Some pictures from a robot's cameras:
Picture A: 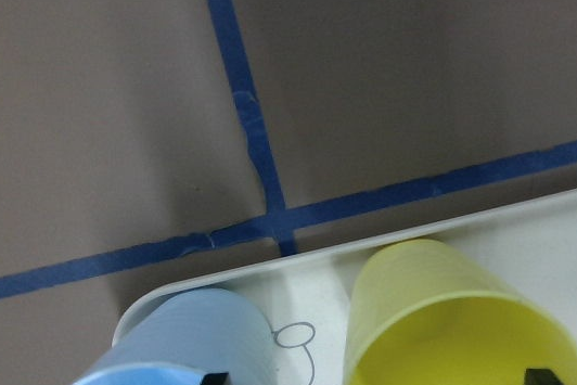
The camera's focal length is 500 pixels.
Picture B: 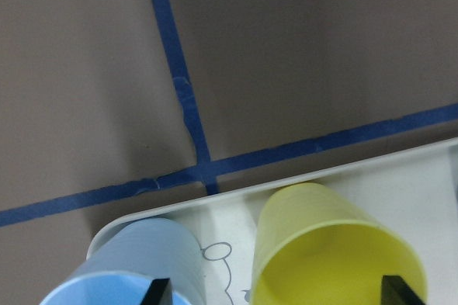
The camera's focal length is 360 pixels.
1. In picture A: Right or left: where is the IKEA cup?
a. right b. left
a
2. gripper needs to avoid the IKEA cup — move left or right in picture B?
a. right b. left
b
